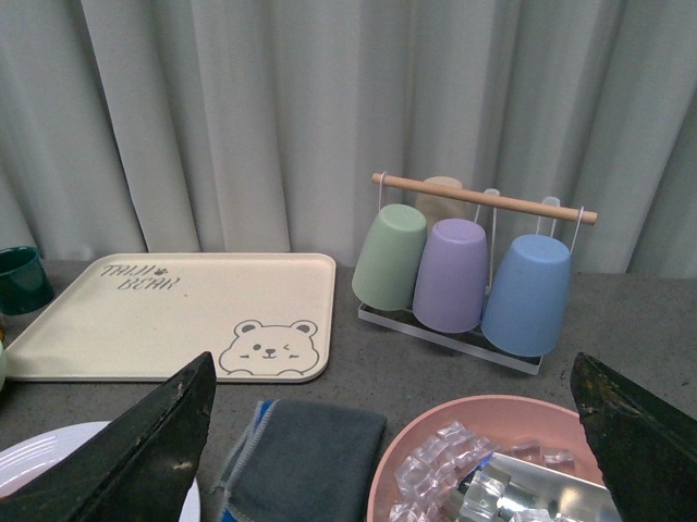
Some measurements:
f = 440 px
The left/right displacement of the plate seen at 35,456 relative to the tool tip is 28.8 cm left.
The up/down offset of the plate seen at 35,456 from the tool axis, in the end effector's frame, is 26.8 cm down.
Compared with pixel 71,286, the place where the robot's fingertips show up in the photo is lower.
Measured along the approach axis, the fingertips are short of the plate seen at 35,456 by 16.9 cm.
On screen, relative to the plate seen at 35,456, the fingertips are higher.
